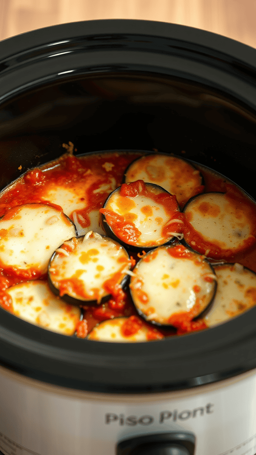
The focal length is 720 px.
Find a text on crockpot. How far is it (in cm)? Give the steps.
Pixel: (160, 418)
Edge pixels: (105, 421), (212, 411)
Apparent size = √((212 − 105)² + (421 − 411)²) = 107 px
Physical size ≈ 7.8 cm
Distance = focal length × physical size ÷ apparent size = 720 × 7.8 ÷ 107 = 52.5 cm
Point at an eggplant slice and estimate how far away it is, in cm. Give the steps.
Pixel: (171, 285)
Edge pixels: (130, 294), (214, 273)
Apparent size = √((214 − 130)² + (294 − 273)²) = 87 px
Physical size ≈ 7.6 cm
Distance = focal length × physical size ÷ apparent size = 720 × 7.6 ÷ 87 = 62.9 cm
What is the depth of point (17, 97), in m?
0.677
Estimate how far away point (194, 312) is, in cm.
61.4
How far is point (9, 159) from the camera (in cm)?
74.5
